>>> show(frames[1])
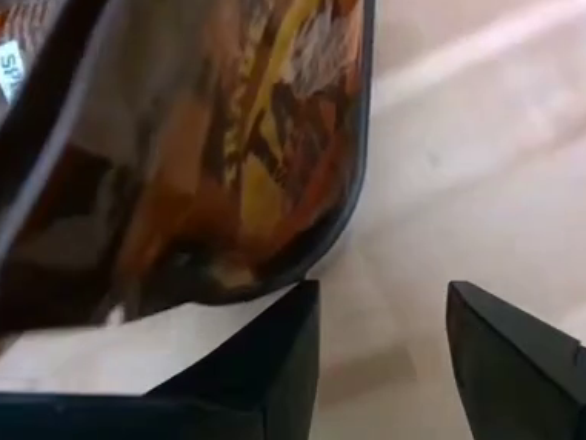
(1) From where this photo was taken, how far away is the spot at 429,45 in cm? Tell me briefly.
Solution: 16.7 centimeters or so.
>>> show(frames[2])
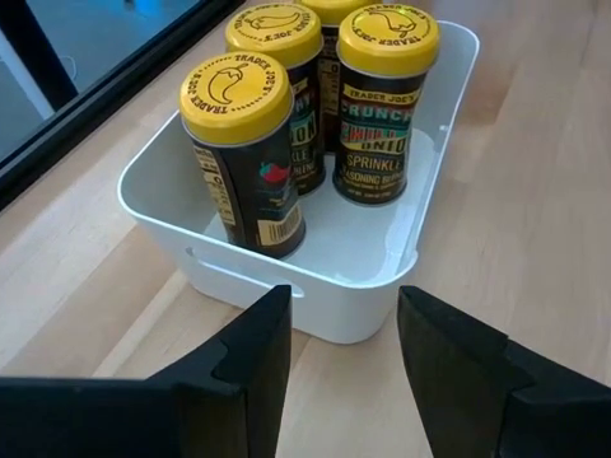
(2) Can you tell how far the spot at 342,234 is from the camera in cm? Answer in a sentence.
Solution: It's roughly 26.0 centimeters from the lens.
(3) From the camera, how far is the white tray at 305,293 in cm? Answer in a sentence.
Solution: The white tray at 305,293 sits about 17.5 centimeters away.
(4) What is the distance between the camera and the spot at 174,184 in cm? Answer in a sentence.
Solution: I'd estimate 22.9 centimeters.
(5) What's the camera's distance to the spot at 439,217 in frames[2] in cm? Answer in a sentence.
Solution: It's about 27.0 centimeters away.
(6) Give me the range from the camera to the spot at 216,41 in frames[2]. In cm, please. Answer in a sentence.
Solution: The camera is 40.7 centimeters from the spot at 216,41 in frames[2].
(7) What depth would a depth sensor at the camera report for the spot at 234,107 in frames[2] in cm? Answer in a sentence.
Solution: That's 16.6 centimeters.
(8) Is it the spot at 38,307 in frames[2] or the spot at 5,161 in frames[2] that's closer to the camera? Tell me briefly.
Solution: Should be the spot at 38,307 in frames[2].
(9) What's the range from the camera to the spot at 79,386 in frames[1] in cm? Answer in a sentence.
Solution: I'd estimate 16.7 centimeters.
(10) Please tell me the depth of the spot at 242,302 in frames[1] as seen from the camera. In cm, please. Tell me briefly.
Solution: Close to 16.1 centimeters.
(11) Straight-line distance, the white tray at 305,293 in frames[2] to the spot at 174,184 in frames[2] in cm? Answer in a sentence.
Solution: It's about 10.4 centimeters.
